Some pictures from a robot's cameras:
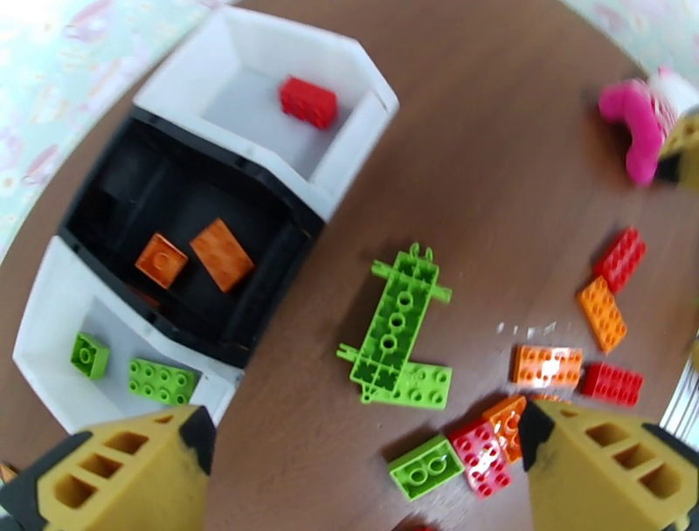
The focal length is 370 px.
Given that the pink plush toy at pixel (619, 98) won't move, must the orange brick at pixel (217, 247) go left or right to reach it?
Right.
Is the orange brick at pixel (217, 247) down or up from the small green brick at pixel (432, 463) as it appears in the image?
Up.
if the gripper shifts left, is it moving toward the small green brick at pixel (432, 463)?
No.
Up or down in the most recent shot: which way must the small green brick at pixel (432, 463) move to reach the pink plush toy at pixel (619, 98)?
Up.
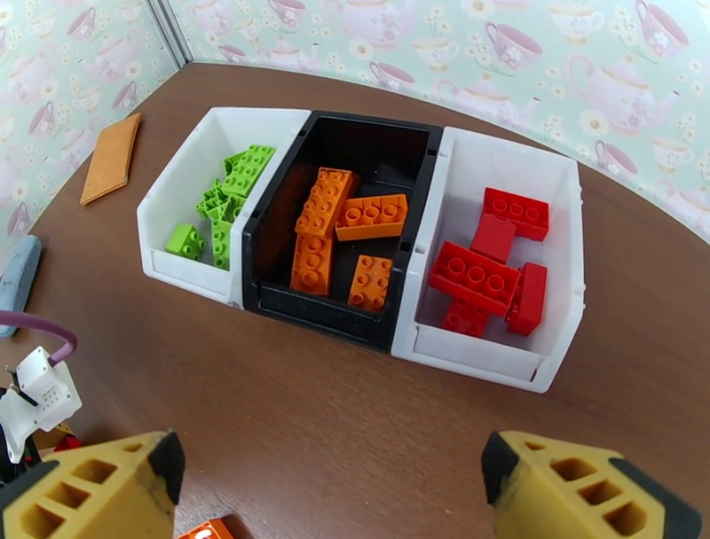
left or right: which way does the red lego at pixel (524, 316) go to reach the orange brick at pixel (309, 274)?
Left.
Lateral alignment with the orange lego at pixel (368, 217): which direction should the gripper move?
Right.
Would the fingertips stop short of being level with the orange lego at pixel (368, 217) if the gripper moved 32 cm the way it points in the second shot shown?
No.
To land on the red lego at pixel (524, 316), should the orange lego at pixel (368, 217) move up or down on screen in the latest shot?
Down.
